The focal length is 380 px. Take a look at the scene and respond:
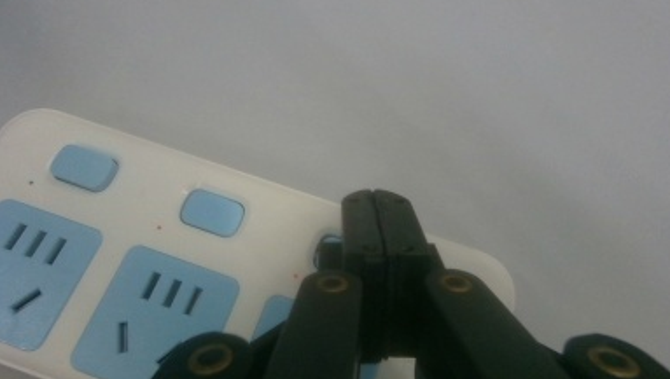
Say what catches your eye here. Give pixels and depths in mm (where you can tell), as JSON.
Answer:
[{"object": "strip", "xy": [146, 250], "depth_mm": 108}, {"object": "blue button", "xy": [326, 248]}]

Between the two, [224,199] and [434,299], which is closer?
[434,299]

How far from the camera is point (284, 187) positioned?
11.8cm

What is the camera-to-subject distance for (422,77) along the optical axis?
171 mm

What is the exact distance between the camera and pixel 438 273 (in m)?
0.074

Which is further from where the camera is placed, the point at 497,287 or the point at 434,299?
the point at 497,287

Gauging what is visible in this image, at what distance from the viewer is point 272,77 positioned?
167mm

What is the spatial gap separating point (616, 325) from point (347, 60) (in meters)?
0.151

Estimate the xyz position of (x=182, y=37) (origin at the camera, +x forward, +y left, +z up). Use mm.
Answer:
(173, 68, 69)

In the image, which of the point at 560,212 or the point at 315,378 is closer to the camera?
the point at 315,378

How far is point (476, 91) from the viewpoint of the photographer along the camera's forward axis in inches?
6.71

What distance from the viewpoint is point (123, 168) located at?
11.7 centimetres

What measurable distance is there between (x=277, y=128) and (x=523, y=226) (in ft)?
0.350

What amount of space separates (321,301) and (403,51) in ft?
0.466

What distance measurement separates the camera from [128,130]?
0.508 feet

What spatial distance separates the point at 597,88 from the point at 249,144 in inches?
6.31

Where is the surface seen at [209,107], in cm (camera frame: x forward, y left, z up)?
(16.1, 5.3, 3.4)

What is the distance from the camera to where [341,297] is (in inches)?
2.66
